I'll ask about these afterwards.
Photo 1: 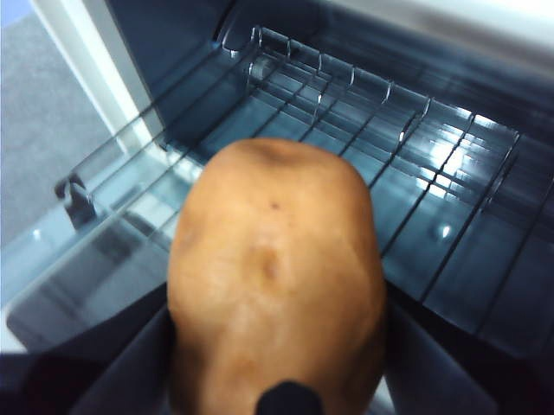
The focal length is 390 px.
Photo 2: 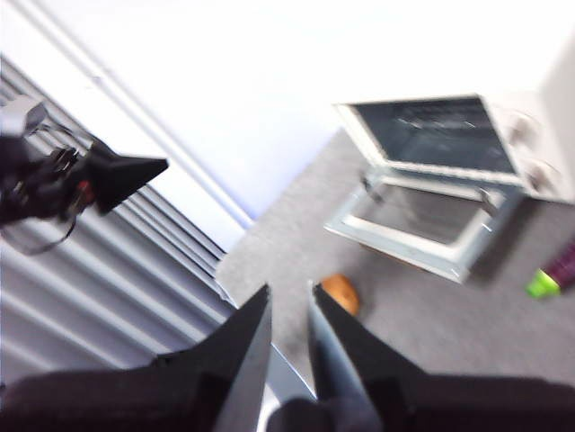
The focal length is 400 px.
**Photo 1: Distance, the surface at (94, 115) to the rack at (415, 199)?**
280 millimeters

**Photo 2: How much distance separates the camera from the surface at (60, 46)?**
1297 millimeters

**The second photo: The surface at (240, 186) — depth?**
1682 millimeters

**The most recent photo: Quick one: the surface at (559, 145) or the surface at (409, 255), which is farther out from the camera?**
The surface at (409, 255)

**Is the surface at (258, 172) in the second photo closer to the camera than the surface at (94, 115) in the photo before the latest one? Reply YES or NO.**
NO

